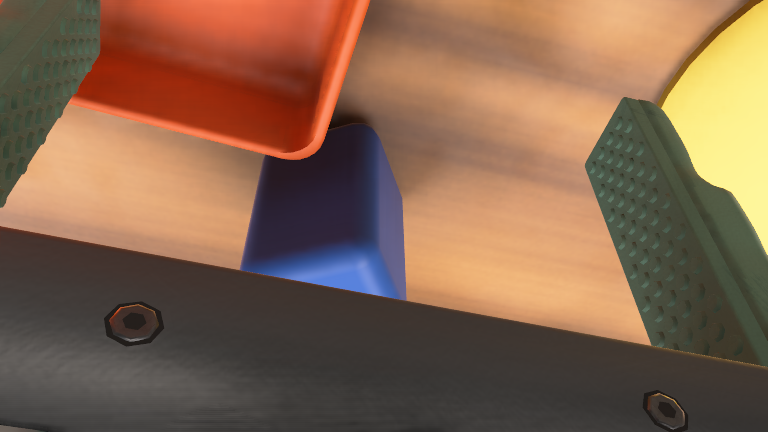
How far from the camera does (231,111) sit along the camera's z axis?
6.58 inches

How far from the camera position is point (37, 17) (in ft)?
0.37

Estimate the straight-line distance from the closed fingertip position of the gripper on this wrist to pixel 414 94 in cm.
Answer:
3.9

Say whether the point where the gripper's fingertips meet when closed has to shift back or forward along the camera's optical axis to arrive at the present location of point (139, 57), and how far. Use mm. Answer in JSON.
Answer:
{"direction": "forward", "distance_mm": 21}

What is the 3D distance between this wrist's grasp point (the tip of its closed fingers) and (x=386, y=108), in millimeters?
40

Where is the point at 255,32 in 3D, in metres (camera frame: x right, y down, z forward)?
(-0.032, -0.045, 0.171)

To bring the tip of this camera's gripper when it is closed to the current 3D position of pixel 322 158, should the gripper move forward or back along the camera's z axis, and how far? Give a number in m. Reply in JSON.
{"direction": "forward", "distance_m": 0.030}

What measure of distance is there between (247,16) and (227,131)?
0.03 meters

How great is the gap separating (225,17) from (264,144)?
0.111ft

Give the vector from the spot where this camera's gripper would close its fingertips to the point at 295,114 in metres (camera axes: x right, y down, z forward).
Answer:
(-0.019, 0.005, 0.025)

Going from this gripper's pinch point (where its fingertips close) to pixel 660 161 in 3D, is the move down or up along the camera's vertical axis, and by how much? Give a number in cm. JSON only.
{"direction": "down", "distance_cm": 2.0}

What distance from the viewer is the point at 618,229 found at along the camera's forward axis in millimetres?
143

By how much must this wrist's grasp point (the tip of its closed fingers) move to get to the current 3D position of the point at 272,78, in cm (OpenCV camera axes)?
(-2.5, -0.5, 2.9)

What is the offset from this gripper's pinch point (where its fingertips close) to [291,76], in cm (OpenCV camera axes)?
(-2.0, -0.5, 2.9)

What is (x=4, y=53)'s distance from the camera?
4.10 inches

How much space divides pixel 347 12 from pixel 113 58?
61mm

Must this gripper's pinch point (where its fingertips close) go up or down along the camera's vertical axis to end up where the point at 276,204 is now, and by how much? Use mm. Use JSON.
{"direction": "down", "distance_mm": 28}

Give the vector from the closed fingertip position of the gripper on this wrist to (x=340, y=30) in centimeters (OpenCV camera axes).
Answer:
(-0.6, -1.1, 0.4)

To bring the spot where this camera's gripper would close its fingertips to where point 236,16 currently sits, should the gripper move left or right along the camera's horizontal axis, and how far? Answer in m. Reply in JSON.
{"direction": "left", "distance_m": 0.032}

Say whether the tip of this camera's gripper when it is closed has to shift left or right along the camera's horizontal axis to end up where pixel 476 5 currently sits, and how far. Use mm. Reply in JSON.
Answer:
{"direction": "right", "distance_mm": 26}
